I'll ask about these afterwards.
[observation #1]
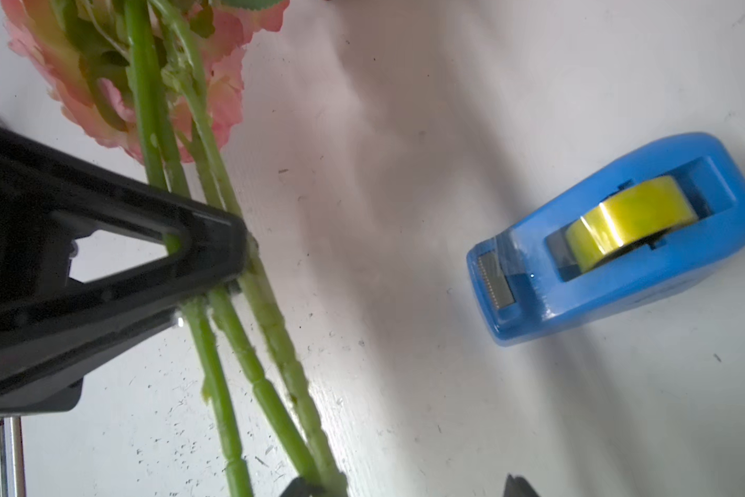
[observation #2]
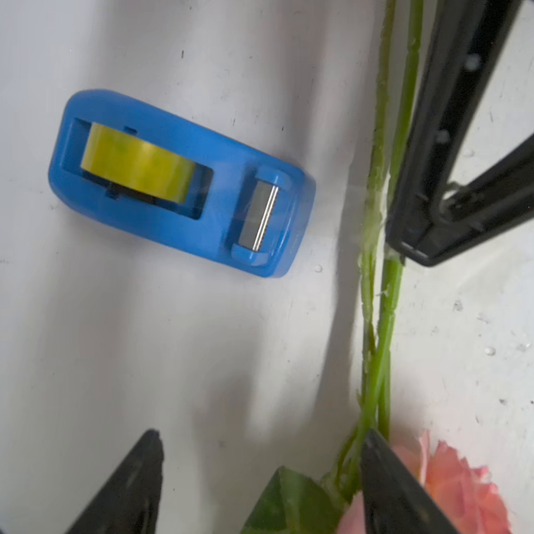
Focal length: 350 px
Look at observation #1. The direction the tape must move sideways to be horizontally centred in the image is left.
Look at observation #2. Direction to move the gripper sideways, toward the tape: left.
